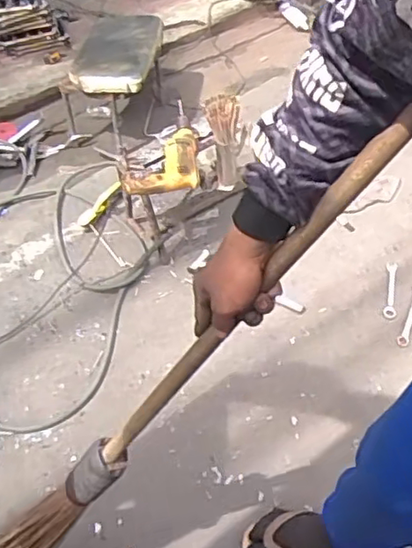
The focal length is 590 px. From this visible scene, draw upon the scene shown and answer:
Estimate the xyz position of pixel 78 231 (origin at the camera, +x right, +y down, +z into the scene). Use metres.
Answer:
(-0.359, -0.123, 1.668)

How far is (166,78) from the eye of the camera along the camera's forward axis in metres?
2.232

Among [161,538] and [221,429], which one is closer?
[161,538]

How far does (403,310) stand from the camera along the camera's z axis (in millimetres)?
1461

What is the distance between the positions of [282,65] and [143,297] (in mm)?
1258

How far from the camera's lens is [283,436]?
1.302 metres

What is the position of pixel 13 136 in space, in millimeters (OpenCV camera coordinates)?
(-655, -470, 1968)

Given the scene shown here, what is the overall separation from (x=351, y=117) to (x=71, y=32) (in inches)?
81.97

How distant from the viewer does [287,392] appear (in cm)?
135.4

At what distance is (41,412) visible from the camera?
52.99 inches

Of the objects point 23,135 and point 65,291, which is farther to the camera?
point 23,135

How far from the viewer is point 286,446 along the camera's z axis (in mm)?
1287

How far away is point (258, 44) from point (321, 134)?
2.113 metres

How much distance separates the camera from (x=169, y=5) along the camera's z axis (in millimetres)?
2379

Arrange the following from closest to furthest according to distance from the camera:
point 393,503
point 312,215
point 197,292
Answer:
point 312,215
point 197,292
point 393,503

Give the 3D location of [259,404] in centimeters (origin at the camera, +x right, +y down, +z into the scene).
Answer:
(11.8, 28.1, 134.5)

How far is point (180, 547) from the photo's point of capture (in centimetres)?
117.2

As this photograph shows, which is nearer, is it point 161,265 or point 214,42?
point 161,265

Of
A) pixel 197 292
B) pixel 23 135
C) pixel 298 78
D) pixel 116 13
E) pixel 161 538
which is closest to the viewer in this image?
pixel 298 78

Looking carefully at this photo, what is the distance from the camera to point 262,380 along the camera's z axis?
137.2 centimetres

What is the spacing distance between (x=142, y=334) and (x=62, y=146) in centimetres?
86.3

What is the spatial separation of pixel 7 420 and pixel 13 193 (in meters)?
0.796

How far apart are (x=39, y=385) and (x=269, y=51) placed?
1634 millimetres
